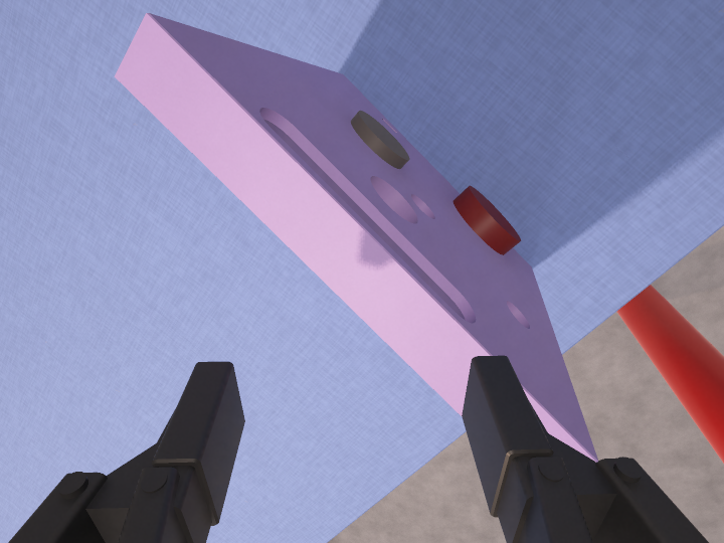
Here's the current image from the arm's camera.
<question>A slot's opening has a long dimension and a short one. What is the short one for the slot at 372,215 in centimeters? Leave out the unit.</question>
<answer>2.0</answer>
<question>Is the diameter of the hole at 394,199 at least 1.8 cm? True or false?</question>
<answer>True.</answer>
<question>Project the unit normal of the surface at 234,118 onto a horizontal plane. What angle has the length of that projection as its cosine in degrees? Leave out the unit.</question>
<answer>90</answer>
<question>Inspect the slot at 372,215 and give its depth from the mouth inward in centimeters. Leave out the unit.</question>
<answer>0.5</answer>
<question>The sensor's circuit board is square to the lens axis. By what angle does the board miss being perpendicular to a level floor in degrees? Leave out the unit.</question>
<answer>65</answer>
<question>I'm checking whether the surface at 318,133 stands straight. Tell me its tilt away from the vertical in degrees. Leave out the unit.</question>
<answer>0</answer>
